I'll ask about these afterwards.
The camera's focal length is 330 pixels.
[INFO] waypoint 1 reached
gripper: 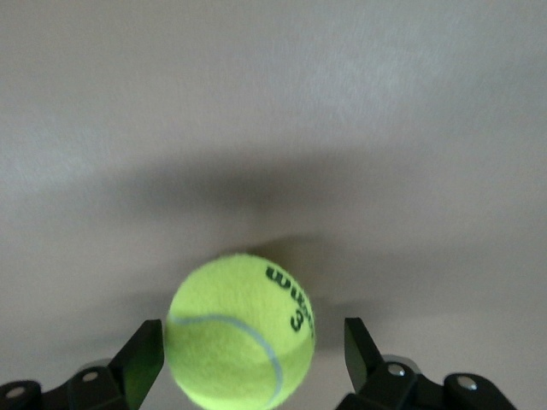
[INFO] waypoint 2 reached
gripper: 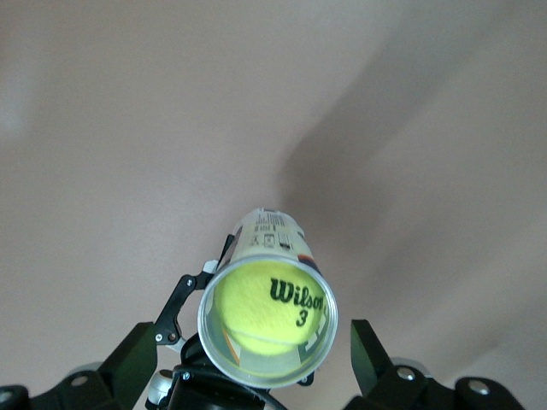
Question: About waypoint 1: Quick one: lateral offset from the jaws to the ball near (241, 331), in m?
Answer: The arm's lateral step to align the jaws with the ball near (241, 331) is 0.002 m left.

